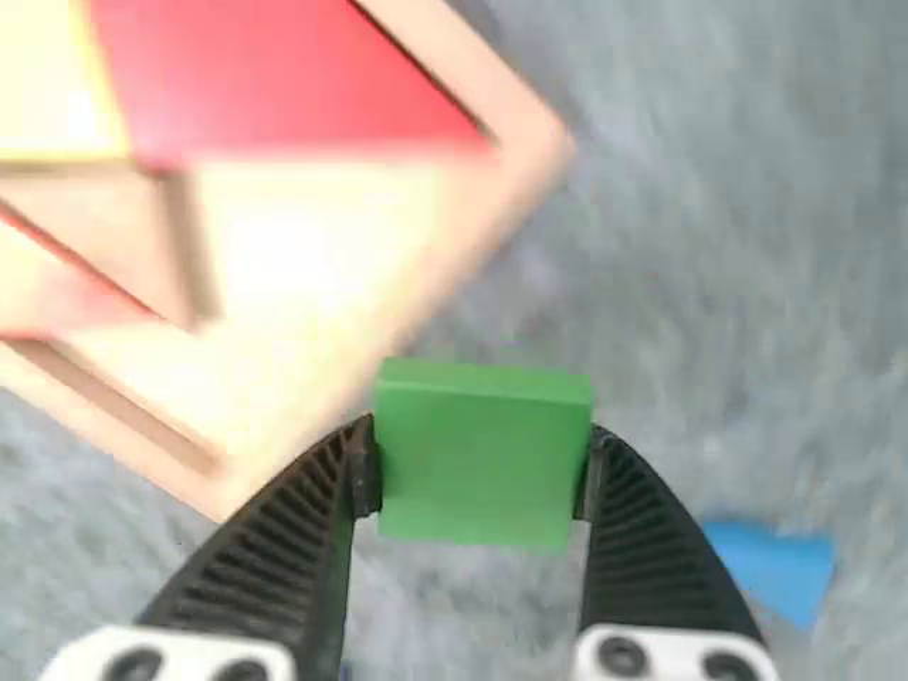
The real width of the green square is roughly 3.8 cm.
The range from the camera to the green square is 11.6 cm.
